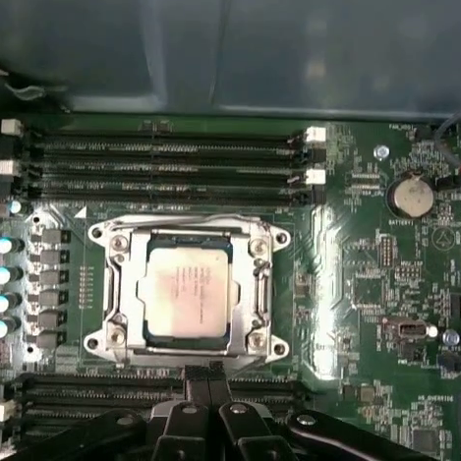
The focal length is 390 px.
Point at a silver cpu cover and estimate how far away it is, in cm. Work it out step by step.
Location: (188, 278)
Opposite edges: (105, 291), (271, 292)
Size in pixels = √((271 - 105)² + (292 - 291)²) = 166 px
True size ≈ 8.2 cm
Depth = focal length × true size / size in pixels = 390 × 8.2 / 166 = 19.3 cm
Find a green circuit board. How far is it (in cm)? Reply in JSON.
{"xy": [360, 264], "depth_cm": 19.9}
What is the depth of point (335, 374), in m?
0.196
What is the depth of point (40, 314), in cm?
19.0
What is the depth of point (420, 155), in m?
0.203
